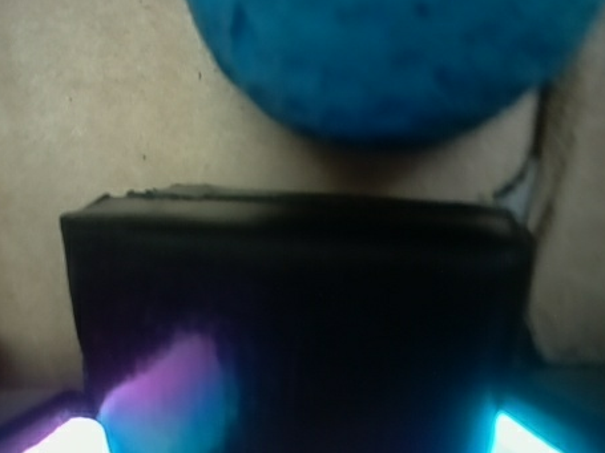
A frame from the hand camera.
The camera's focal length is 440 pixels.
Depth estimate for the spot at (1, 142), please.
[1] 0.7 inches
[2] 1.2 inches
[3] 4.2 inches
[4] 2.3 inches
Answer:
[4]
Need depth of the spot at (49, 51) from the camera.
[1] 8.5 inches
[2] 4.4 inches
[3] 2.2 inches
[4] 1.1 inches
Answer:
[3]
Is the spot at (551, 339) in excess of 1.3 inches from the lens?
[1] No
[2] Yes
Answer:
[2]
